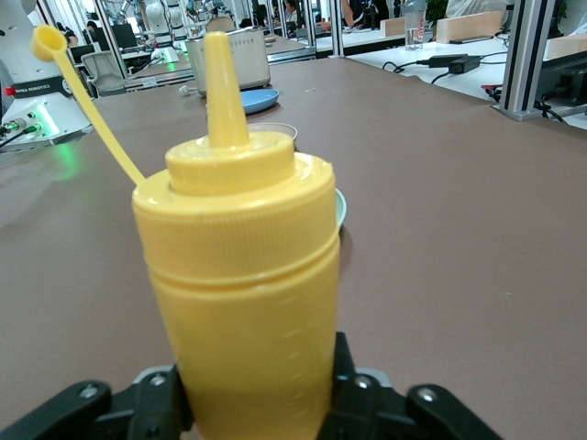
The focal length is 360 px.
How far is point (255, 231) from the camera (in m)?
0.075
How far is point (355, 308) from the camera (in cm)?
27.8
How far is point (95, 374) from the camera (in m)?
0.258
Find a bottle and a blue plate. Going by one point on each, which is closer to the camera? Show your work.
Bottle: pixel (237, 225), depth ≈ 7.4 cm
Blue plate: pixel (260, 100), depth ≈ 94.0 cm
Comparison: 7.4 < 94.0
Closer: bottle
